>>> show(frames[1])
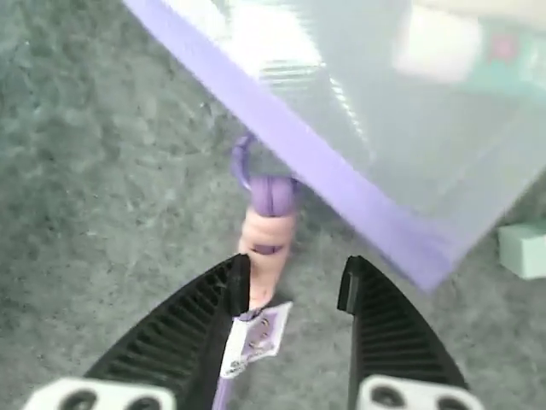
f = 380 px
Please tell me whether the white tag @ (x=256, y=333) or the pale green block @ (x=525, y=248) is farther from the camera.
the white tag

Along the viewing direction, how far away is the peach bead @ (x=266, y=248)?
121 mm

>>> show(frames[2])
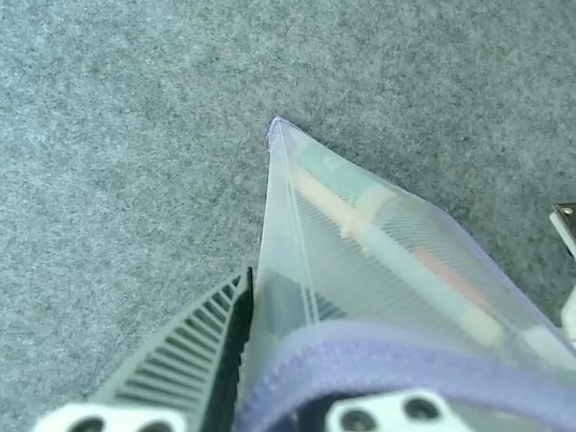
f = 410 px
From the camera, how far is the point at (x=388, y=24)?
271 mm

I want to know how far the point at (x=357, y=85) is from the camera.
268 mm

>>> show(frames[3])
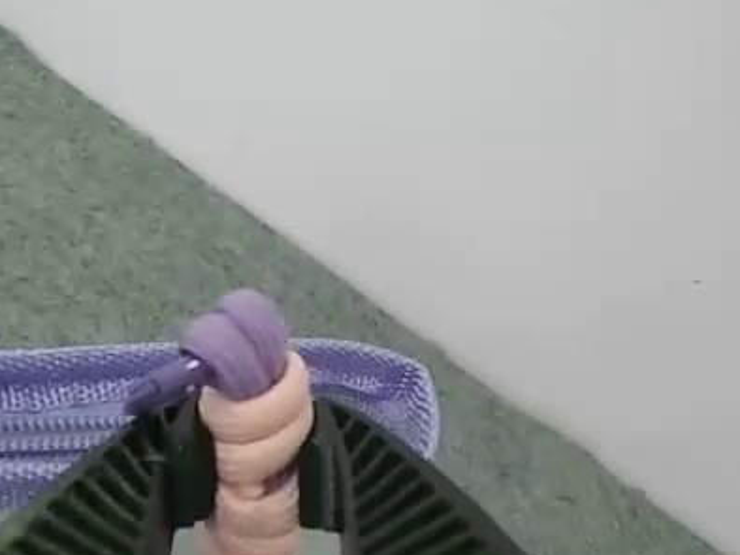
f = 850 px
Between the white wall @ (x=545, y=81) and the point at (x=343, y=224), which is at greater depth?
the point at (x=343, y=224)

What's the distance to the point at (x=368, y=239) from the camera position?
495 mm

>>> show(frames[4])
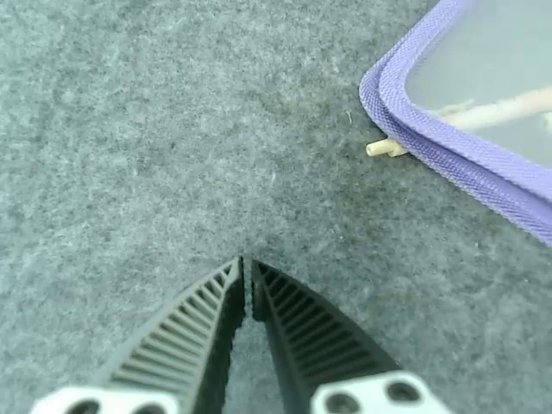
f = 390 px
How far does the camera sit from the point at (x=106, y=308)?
134 mm

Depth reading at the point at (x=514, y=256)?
168 mm

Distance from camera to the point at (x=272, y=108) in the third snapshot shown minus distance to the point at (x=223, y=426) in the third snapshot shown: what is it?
357 mm

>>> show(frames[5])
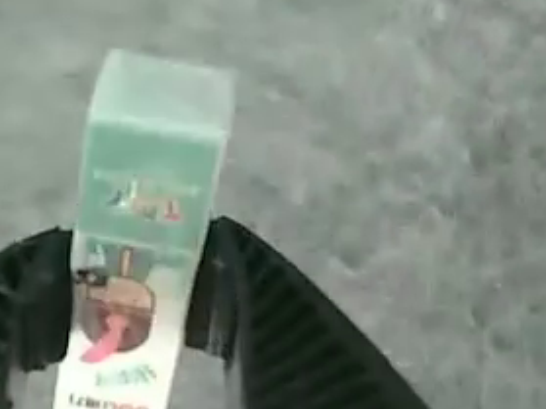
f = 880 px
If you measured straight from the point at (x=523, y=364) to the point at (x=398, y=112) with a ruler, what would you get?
85 mm

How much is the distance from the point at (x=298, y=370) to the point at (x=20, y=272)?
41 mm

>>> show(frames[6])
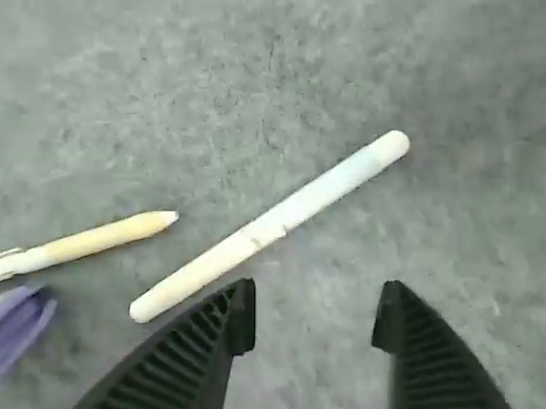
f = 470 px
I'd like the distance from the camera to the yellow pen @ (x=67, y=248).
232 mm

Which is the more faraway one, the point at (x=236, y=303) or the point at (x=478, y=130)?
the point at (x=478, y=130)

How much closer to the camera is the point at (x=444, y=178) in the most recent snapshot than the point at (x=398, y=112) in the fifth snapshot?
46 mm

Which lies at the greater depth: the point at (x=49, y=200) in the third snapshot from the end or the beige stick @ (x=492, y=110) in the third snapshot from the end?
the beige stick @ (x=492, y=110) in the third snapshot from the end

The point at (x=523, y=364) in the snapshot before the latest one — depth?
267 mm

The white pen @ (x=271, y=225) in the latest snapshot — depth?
200 mm

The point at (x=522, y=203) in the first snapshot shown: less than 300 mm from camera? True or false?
true

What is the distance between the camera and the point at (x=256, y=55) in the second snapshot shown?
257 mm

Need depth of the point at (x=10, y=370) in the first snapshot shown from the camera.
176 mm

